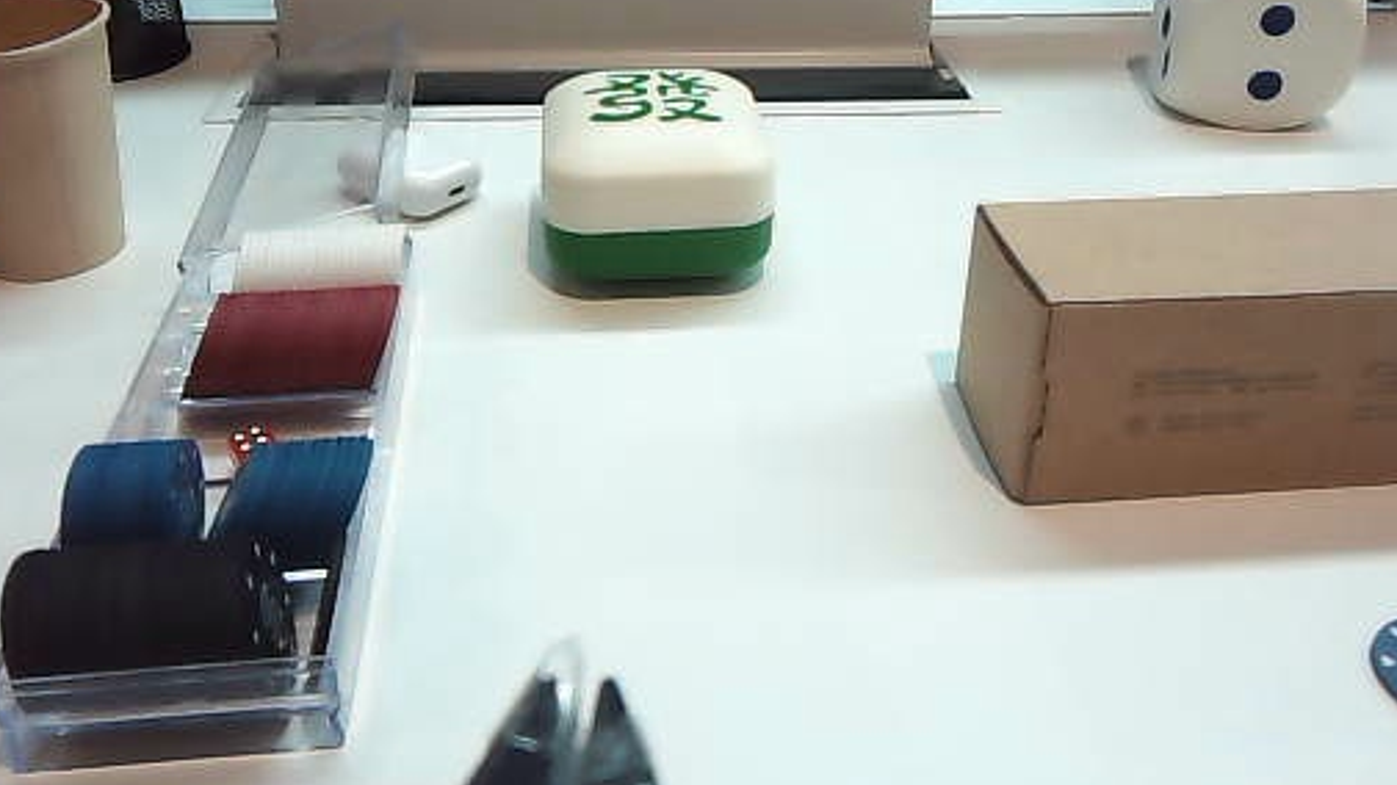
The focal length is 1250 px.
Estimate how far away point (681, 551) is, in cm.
34.6
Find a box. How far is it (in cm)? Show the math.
Pixel: (1279, 344)
Endpoints: (1252, 195), (1263, 491)
Apparent span = √((1263 − 1252)² + (491 − 195)²) = 296 px
True span ≈ 9.0 cm
Distance = focal length × true span ÷ apparent span = 1250 × 9.0 ÷ 296 = 38.0 cm
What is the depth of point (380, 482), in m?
0.370
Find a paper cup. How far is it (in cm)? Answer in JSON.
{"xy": [20, 128], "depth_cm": 44.2}
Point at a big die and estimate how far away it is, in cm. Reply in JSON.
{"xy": [1257, 26], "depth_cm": 59.1}
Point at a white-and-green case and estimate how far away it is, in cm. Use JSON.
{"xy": [657, 178], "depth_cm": 44.5}
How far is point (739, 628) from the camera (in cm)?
32.1
